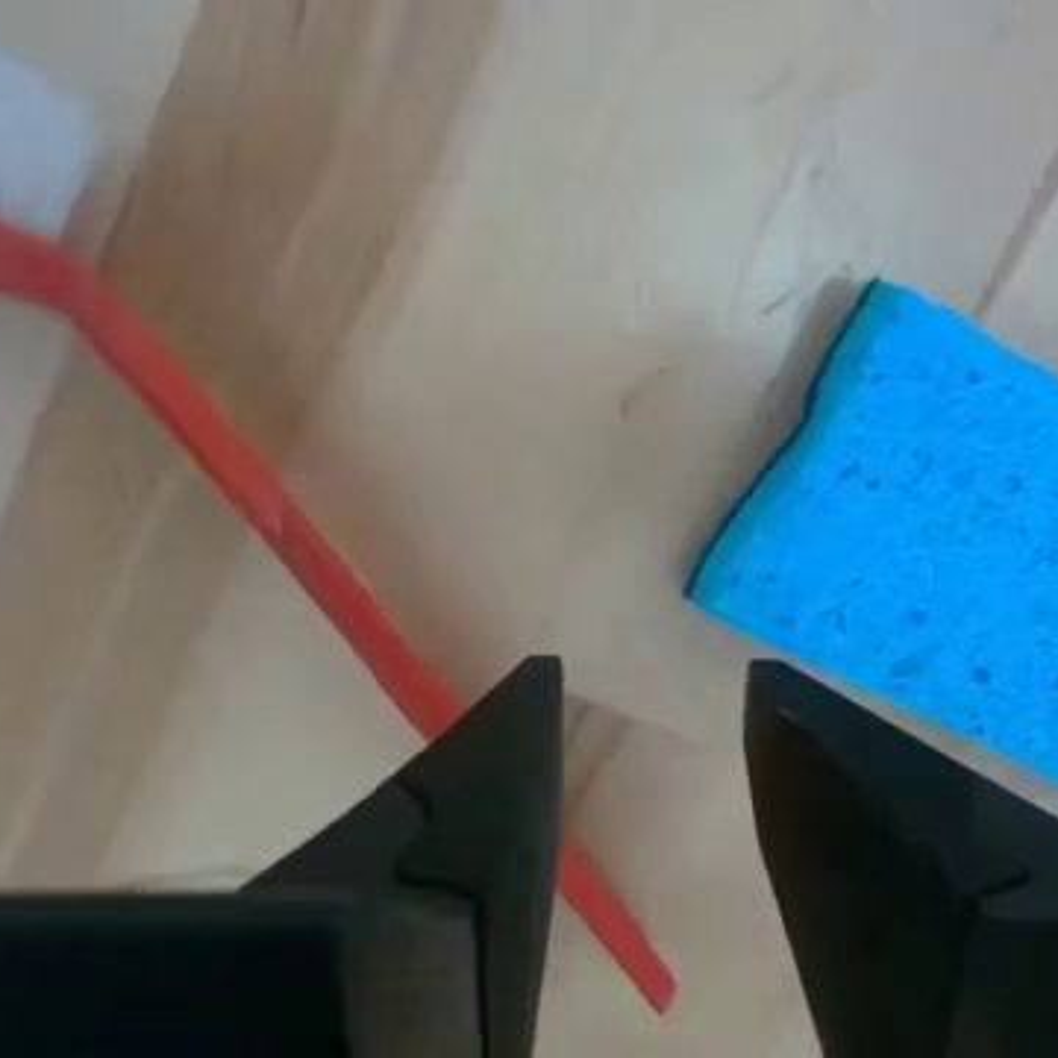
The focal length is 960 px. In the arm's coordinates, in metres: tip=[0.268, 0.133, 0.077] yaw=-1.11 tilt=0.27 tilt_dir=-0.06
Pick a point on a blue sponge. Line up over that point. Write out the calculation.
Blue sponge: pixel (1021, 574)
Where the gripper would land: (570, 596)
Error right in the image ≈ 0.077 m
Error up in the image ≈ 0.005 m
Image right, in the arm's axes = (cos(yaw), sin(yaw)) = (cos(-1.11), sin(-1.11)) = (0.445, -0.896)
Image up, in the arm's axes = (-sin(yaw), cos(yaw)) = (0.896, 0.445)
Move = error right × image right + error up × image up = 0.077 × (0.445, -0.896) + 0.005 × (0.896, 0.445) = (0.039, -0.067) m
Target = tip + move = (0.268, 0.133) + (0.039, -0.067) = (0.307, 0.066) m
Distance to move = √(0.039² + (-0.067)²) = 0.078 m
Lined up before the move (within 0.02 m)? 0.078 ≥ 0.02, so no
